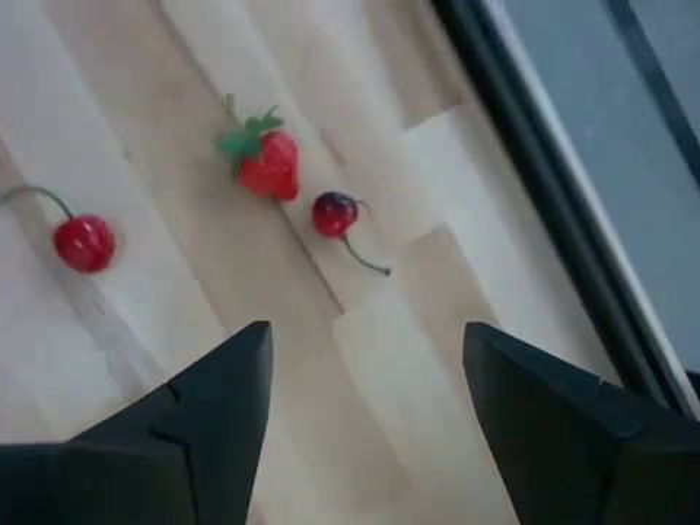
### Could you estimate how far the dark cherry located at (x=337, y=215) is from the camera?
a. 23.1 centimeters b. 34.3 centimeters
a. 23.1 centimeters

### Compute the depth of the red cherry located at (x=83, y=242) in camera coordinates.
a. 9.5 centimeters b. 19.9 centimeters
b. 19.9 centimeters

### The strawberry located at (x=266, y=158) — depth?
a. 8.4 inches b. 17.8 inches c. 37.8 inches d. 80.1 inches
a. 8.4 inches

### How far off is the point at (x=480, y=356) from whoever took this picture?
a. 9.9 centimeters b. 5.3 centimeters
a. 9.9 centimeters

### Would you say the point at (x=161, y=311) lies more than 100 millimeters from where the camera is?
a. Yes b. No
a. Yes

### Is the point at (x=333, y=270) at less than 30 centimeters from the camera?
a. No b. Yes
b. Yes

